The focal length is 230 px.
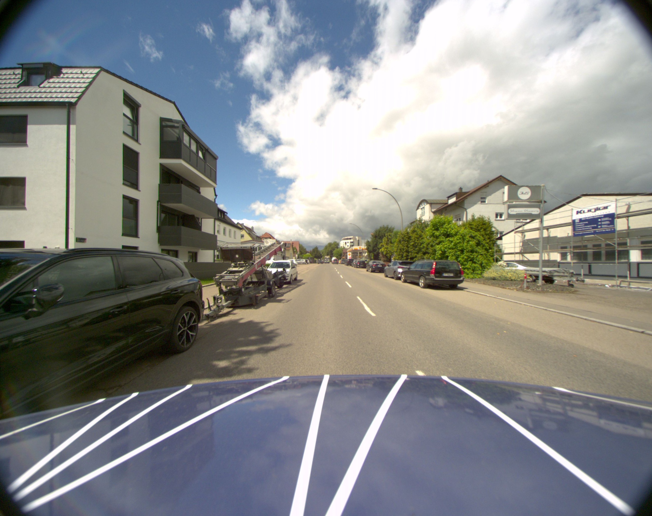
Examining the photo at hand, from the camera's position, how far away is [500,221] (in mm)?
33631

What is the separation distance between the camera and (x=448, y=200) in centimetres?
4060

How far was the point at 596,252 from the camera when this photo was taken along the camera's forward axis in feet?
52.1

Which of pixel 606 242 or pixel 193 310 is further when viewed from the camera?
pixel 606 242

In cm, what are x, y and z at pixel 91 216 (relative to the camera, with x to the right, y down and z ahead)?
(-1114, -209, 1082)

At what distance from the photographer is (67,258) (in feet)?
32.5

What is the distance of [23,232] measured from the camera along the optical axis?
10.0 m

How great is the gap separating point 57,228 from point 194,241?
6952mm

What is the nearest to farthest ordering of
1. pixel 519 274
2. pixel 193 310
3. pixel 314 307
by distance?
pixel 193 310, pixel 314 307, pixel 519 274

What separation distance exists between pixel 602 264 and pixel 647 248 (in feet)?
10.9

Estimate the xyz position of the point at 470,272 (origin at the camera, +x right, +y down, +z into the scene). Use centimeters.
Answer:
(968, 82, 1552)

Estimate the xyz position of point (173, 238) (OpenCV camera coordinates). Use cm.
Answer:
(-1017, -144, 1512)

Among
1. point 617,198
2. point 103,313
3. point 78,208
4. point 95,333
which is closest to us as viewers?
point 95,333

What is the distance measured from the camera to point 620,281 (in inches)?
559

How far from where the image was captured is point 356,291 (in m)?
11.5

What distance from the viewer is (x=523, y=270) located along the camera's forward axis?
49.6ft

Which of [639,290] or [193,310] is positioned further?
[639,290]

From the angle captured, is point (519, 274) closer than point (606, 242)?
Yes

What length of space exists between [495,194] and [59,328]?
141ft

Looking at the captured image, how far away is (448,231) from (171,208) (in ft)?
65.7

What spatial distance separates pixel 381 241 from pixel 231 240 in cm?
2507

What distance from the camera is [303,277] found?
65.3 feet

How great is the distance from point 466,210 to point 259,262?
113 ft
